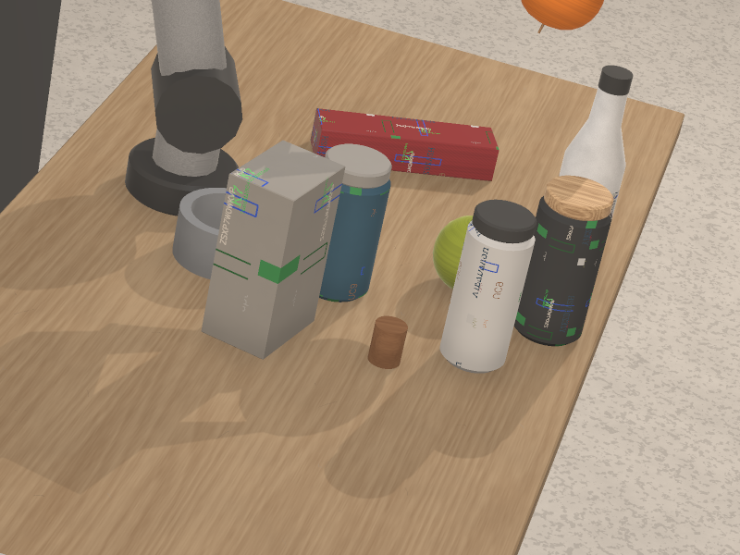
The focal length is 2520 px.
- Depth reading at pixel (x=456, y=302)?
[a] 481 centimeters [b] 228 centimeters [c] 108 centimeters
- b
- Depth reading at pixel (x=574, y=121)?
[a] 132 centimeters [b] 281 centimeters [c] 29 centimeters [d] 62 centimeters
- b
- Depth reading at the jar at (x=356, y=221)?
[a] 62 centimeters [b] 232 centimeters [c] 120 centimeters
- b
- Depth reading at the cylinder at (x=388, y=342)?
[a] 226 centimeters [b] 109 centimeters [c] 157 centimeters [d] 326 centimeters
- a
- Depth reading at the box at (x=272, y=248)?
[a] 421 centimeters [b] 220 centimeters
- b
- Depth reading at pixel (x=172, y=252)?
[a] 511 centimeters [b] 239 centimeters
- b
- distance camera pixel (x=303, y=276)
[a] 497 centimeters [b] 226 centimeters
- b
